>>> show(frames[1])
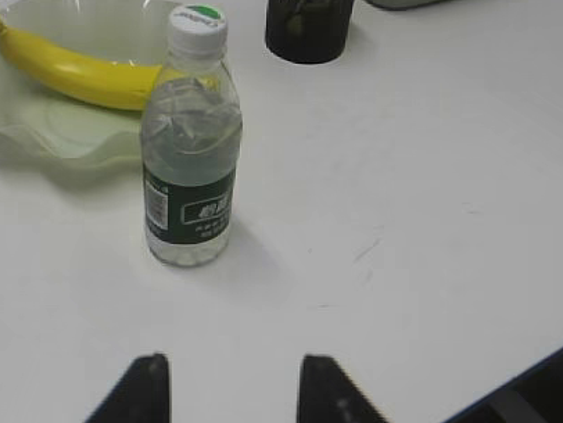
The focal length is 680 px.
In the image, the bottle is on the left.
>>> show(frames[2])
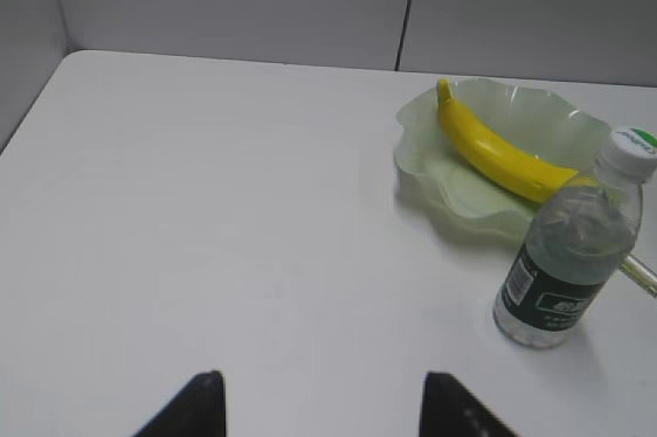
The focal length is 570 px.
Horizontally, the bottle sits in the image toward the right.
